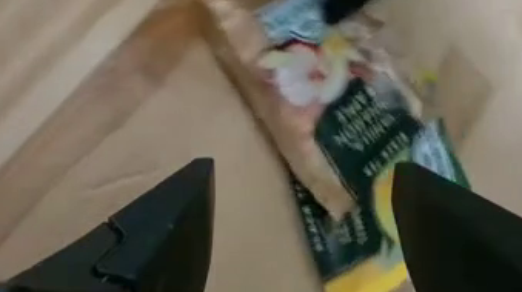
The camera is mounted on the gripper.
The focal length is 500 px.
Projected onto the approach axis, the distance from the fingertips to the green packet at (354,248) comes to 3.4cm.
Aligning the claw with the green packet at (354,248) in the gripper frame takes 1.7cm right and 4.2cm down.
